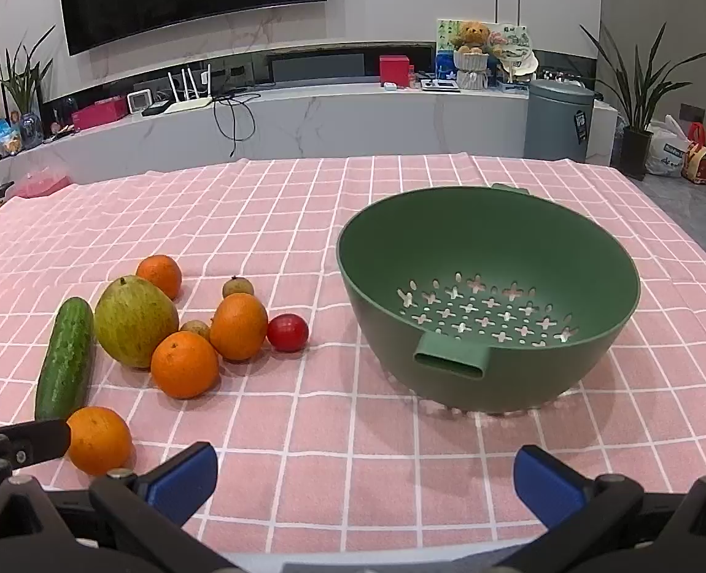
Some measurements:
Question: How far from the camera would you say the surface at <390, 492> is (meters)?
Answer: 0.237 meters

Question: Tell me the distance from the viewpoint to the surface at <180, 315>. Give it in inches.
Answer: 14.9 inches

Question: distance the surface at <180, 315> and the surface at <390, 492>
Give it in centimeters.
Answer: 23.9 centimeters

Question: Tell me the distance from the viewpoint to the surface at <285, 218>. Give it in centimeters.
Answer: 51.7 centimeters

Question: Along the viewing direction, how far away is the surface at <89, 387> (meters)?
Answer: 0.312 meters

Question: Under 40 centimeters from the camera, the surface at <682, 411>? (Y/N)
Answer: Y

